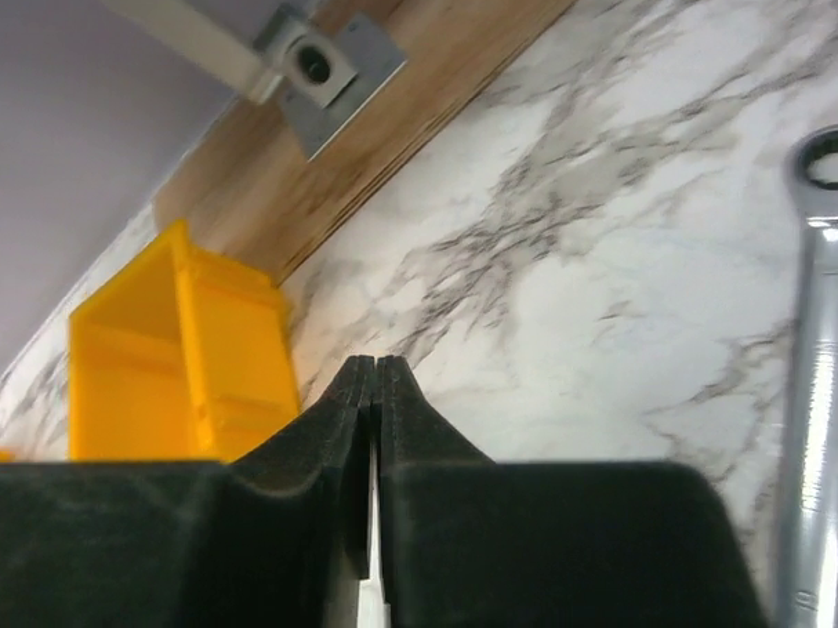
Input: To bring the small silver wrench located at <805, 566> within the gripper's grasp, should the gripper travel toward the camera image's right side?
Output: yes
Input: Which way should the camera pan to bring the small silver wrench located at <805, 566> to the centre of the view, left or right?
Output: right
